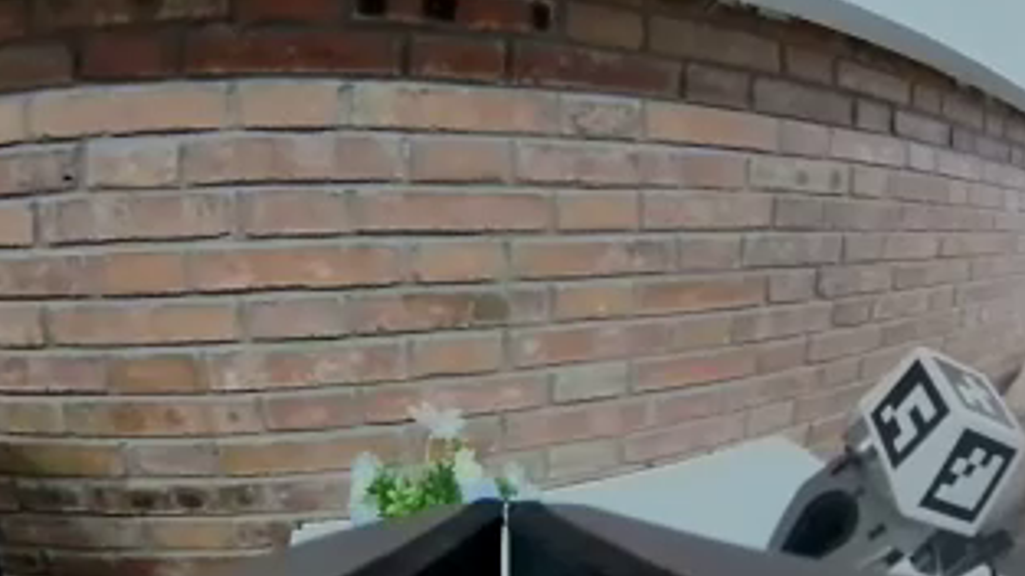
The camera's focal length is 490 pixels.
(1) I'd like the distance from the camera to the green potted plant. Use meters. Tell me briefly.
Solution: 0.454 m, roughly.
